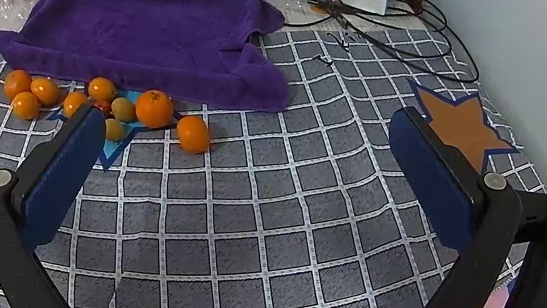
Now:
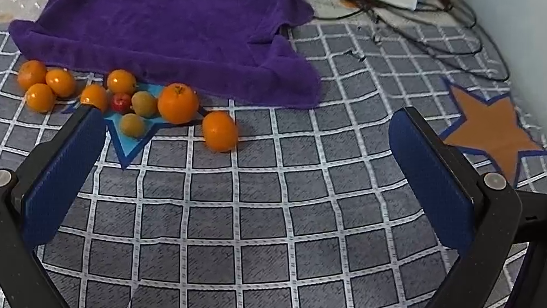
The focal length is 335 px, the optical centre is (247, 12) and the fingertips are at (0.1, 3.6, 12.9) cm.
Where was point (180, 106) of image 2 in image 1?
[156, 111]
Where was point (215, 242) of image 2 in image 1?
[190, 236]
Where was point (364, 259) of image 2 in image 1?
[331, 251]
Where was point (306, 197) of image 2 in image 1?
[275, 194]
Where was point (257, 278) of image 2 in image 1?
[230, 270]
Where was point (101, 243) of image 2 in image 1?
[86, 239]
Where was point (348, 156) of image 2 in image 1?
[315, 156]
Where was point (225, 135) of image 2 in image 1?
[199, 138]
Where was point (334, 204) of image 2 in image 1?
[301, 200]
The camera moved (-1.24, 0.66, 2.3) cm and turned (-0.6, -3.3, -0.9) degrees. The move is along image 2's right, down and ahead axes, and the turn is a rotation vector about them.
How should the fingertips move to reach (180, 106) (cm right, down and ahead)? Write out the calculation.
In image 1: (156, 111)
Lens distortion: small
Corrected for the turn = (156, 111) rotated by (0.6, 3.3, 0.9) degrees = (175, 105)
Shift in x = 175 - 180 = -5 px, too small to triangulate
Estimated depth ≈ 31.7 cm
Right of the camera ≈ -6.7 cm
Down from the camera ≈ 9.3 cm
From the fingertips = (right, down, depth) - fingertips = (-6.7, 9.3, 31.7) - (0.1, 3.6, 12.9) = (-6.8, 5.7, 18.8) cm
If I closed now, would that point be between the fingertips? no
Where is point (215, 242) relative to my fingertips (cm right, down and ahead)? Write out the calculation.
In image 1: (190, 236)
Lens distortion: too large to triangulate
Estimated depth ≈ 22.0 cm
Right of the camera ≈ -2.6 cm
Down from the camera ≈ 18.3 cm
From the fingertips = (right, down, depth) - fingertips = (-2.6, 18.3, 22.0) - (0.1, 3.6, 12.9) = (-2.7, 14.7, 9.1) cm
If I closed now, would that point be between the fingertips? no
